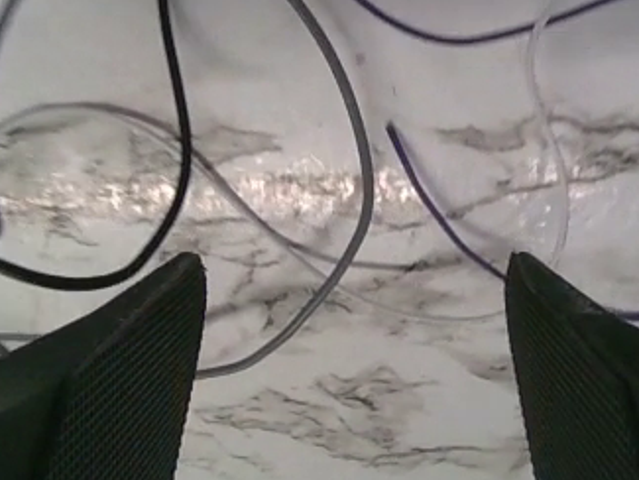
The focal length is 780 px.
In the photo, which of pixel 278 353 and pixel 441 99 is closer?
pixel 441 99

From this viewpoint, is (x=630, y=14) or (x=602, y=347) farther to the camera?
(x=630, y=14)

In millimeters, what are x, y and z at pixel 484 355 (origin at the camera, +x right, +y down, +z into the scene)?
(48, 33, 225)

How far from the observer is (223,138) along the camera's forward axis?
0.197 meters

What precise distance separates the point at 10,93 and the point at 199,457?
13.2 cm

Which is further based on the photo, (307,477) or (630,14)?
(307,477)

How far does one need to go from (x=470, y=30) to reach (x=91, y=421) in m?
0.123

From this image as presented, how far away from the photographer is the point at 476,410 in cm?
23.7

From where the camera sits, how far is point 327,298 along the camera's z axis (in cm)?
22.1

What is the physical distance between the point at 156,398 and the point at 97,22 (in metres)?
0.103

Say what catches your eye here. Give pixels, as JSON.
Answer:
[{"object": "wires", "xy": [356, 115]}]

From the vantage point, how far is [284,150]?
0.197 metres

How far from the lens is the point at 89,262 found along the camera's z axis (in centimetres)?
22.5

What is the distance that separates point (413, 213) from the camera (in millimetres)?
202

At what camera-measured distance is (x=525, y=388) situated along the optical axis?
13.6 cm

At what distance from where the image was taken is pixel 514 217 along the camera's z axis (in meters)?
0.199

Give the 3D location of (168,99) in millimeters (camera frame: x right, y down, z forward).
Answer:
(-38, -35, 193)
